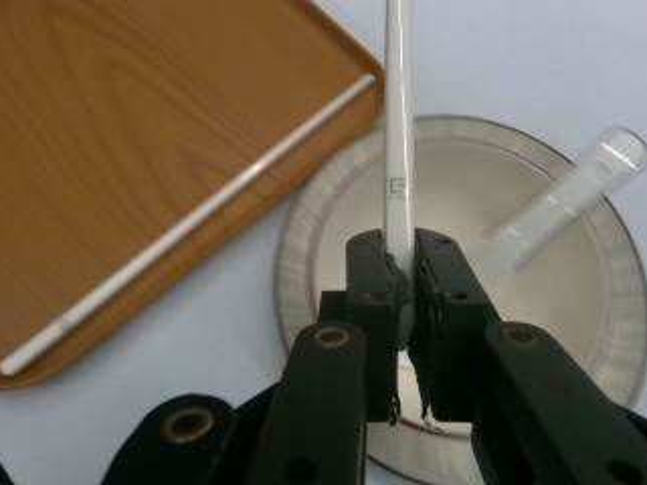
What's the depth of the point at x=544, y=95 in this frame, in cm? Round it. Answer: Approx. 28 cm
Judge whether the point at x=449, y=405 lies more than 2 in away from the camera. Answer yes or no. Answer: Yes
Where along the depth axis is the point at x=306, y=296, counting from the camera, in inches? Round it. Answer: Approx. 8 in
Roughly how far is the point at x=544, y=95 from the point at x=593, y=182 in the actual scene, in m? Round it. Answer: Approx. 0.14 m
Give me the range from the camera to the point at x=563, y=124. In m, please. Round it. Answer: Approx. 0.27 m
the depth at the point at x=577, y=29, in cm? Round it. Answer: Approx. 30 cm
